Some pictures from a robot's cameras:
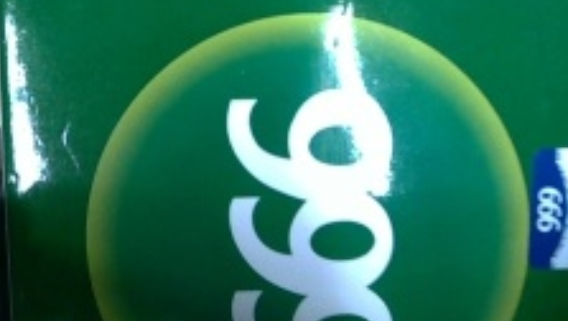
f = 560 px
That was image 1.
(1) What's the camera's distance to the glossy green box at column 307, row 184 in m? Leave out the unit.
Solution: 0.071
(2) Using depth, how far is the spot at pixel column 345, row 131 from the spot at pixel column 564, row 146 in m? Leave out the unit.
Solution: 0.029
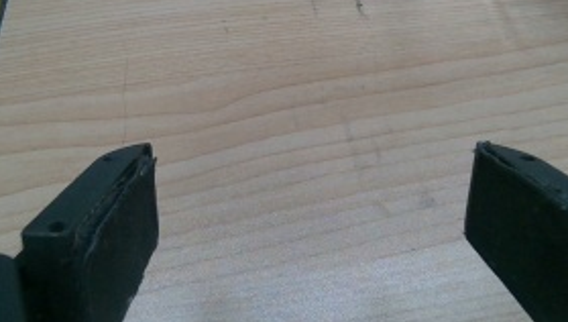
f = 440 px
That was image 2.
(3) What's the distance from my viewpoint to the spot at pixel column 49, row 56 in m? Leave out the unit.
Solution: 0.194
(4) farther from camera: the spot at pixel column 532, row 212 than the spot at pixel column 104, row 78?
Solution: Nope.
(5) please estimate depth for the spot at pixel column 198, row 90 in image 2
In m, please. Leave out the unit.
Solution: 0.184
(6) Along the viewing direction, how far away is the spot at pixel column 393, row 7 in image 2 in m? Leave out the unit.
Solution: 0.209
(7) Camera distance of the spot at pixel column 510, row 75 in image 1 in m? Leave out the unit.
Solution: 0.071
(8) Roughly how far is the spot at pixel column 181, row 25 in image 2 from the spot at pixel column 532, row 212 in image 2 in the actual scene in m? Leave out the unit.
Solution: 0.170
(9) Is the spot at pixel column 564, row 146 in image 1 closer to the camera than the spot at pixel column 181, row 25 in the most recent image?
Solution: Yep.
